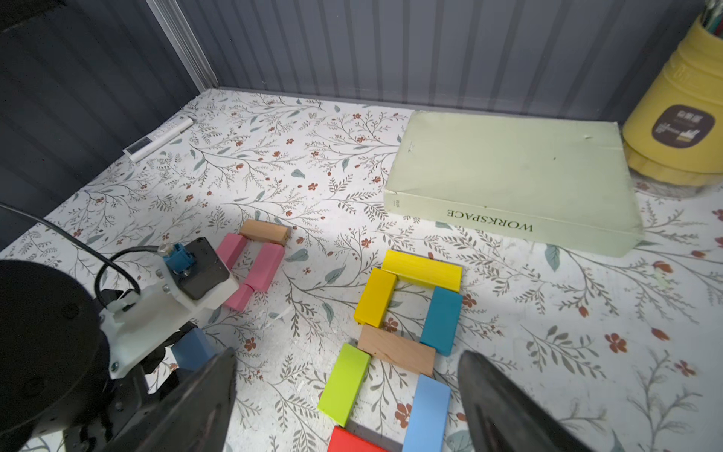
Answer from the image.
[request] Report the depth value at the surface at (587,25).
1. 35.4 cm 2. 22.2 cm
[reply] 1
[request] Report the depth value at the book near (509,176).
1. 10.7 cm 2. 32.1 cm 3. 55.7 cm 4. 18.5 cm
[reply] 2
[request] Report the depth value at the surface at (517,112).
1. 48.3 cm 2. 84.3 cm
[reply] 1
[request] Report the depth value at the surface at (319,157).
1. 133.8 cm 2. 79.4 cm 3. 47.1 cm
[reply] 3
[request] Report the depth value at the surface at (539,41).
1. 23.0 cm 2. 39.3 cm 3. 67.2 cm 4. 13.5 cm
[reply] 2
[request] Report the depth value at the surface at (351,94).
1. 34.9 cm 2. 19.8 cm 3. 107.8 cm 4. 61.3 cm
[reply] 4
